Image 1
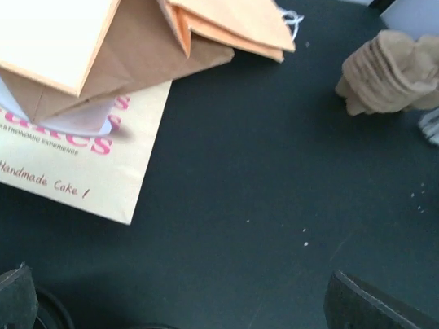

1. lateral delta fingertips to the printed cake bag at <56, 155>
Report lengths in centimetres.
Left by 11.5 cm
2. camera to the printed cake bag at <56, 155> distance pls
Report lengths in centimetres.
Roughly 28.8 cm
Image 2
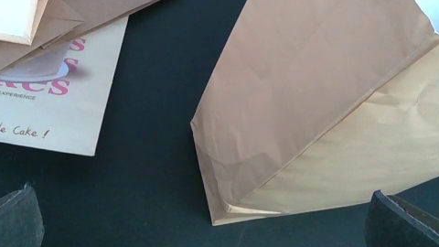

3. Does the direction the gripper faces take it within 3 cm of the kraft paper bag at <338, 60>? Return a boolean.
False
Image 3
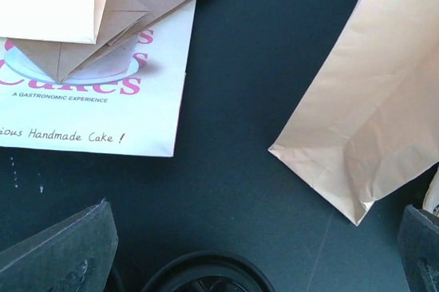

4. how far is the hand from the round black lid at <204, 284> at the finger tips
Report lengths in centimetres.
Roughly 10.1 cm
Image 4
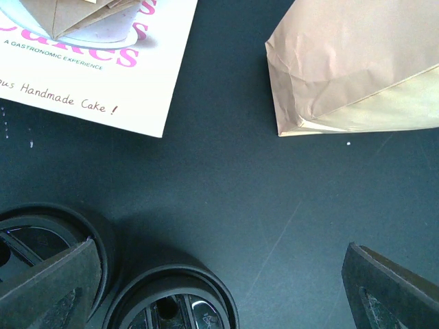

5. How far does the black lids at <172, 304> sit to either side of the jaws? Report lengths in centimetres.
Left by 3.1 cm
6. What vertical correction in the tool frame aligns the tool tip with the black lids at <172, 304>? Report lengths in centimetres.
Down by 8.0 cm
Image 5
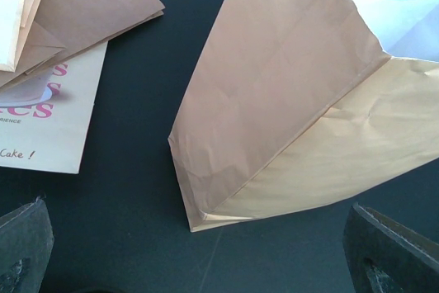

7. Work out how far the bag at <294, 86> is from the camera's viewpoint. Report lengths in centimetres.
Roughly 16.8 cm
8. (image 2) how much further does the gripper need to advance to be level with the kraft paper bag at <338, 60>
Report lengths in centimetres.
Roughly 8.8 cm
